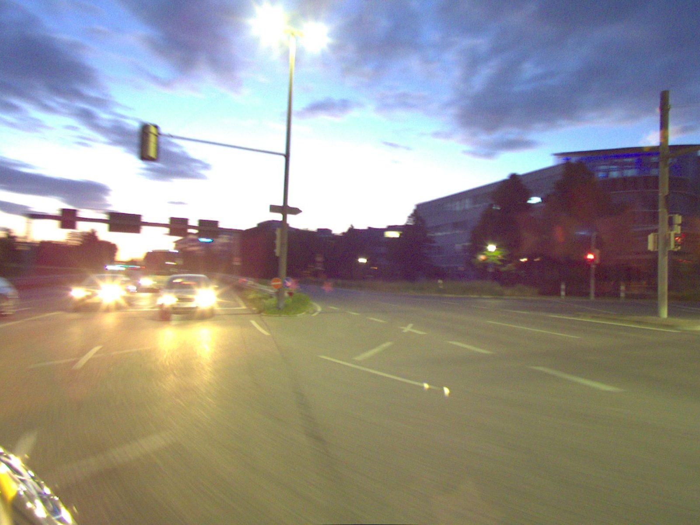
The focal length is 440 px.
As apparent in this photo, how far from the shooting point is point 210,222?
5533 centimetres

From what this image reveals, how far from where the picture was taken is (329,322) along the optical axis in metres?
14.5

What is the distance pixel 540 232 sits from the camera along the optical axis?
4059 cm

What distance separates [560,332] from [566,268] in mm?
34625

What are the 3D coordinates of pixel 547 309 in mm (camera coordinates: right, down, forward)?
(9751, 2255, 21015)

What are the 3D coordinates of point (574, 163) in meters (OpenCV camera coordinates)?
(21.28, -9.10, 40.30)

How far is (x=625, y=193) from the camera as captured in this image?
4670 cm

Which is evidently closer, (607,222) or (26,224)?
(607,222)

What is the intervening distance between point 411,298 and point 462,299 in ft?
11.8

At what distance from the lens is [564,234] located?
36713mm

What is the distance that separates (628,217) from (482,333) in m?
31.9

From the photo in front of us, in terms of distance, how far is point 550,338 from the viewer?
10841mm

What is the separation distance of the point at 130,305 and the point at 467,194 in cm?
5909

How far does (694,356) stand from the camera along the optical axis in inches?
325

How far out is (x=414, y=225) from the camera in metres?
61.0

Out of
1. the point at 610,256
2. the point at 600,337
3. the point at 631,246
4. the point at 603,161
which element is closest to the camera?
the point at 600,337

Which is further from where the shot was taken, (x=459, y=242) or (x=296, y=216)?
(x=459, y=242)

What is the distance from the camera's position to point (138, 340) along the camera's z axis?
10500 mm

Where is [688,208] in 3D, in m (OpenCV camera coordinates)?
(39.16, -6.02, 48.52)

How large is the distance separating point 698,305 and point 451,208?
52.6m

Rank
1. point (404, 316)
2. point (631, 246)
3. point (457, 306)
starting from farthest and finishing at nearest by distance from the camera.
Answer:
1. point (631, 246)
2. point (457, 306)
3. point (404, 316)

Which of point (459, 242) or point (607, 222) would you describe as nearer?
point (607, 222)

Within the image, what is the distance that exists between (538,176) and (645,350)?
53.0 m
